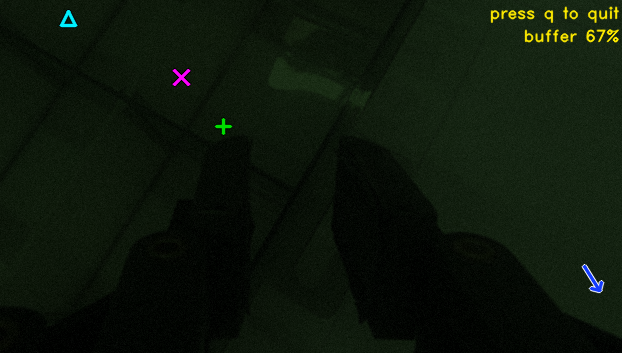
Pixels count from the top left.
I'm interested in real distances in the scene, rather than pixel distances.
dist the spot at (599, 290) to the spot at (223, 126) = 119 millimetres.
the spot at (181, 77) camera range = 129 millimetres.
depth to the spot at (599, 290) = 139 millimetres.
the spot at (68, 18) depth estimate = 139 millimetres.
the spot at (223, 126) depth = 149 millimetres.
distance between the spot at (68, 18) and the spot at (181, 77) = 48 millimetres.
